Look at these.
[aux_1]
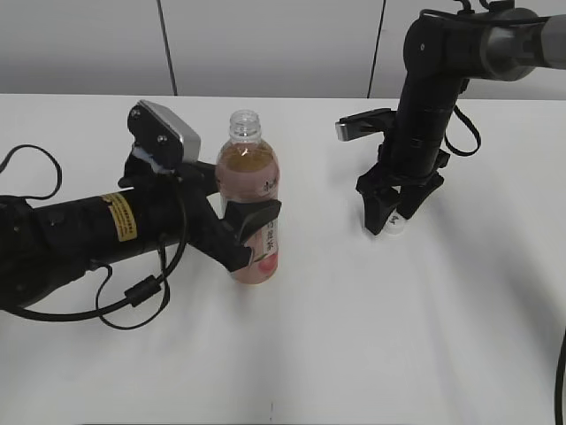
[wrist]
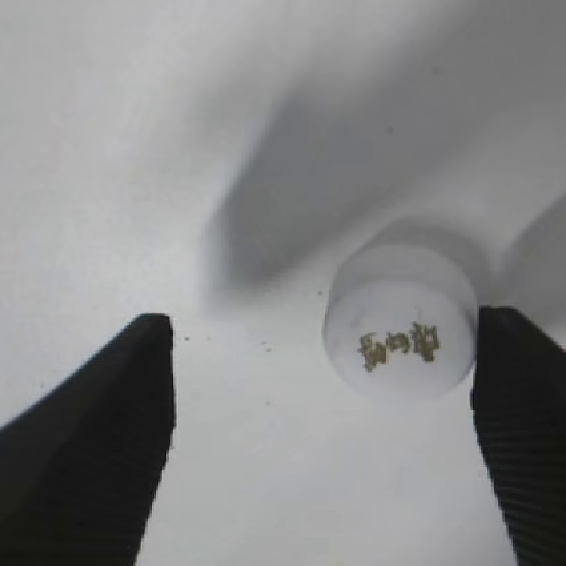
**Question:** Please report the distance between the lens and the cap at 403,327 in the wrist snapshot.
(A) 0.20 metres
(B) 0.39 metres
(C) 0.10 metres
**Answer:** C

